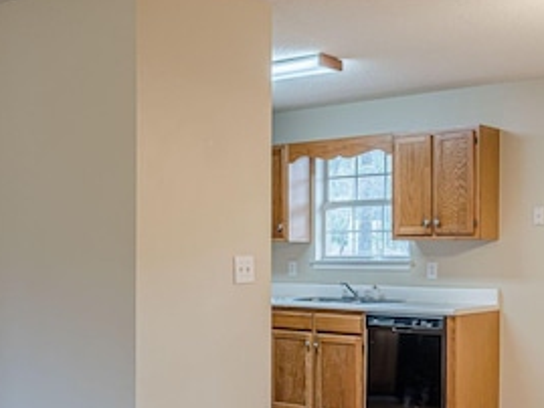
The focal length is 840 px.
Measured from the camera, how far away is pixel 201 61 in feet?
11.4

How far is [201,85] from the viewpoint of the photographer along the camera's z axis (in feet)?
11.4

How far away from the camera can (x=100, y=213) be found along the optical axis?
331 cm

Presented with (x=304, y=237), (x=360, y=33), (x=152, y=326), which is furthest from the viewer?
(x=304, y=237)

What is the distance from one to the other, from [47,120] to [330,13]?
53.8 inches

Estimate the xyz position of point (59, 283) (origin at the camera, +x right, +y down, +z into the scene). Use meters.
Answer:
(-0.87, 0.33, 3.46)

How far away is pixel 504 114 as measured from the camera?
18.0ft

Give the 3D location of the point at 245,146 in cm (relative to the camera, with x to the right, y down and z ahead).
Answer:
(-11, -24, 366)

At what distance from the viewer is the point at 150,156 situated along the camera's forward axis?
3.25 metres

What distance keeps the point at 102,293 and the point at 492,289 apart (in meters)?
3.06

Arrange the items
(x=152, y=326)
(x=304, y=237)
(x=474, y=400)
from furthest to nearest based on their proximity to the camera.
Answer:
(x=304, y=237)
(x=474, y=400)
(x=152, y=326)

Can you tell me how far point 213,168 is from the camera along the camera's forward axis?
3505 millimetres

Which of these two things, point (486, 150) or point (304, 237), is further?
point (304, 237)

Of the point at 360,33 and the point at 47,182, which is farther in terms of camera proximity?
the point at 360,33

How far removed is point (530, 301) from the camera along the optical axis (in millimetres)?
5316

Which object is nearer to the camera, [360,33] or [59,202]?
[59,202]

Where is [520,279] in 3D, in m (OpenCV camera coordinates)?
(1.59, 0.49, 5.37)

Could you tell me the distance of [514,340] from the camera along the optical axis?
17.6 ft

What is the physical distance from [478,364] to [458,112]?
169 cm

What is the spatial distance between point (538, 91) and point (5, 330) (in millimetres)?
3528

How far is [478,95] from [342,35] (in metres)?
1.64

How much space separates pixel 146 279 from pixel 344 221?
3.34 meters

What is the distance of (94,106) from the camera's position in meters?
3.38
